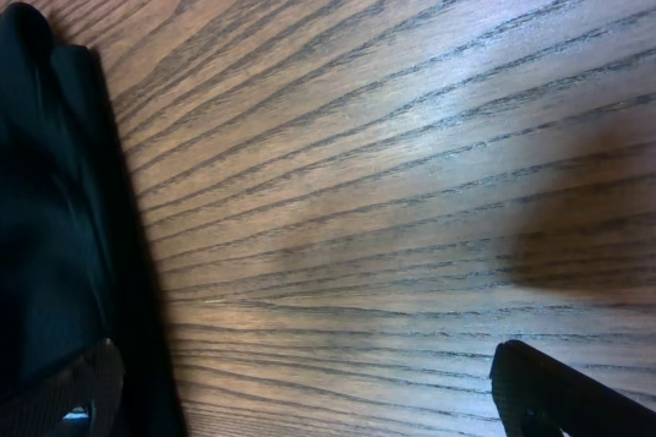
Only counting the approach direction, the black fabric located at (36, 282) is forward of the fingertip plane by 11 centimeters.
The left/right displacement of the black fabric located at (36, 282) relative to the tool tip is 15 centimeters left.
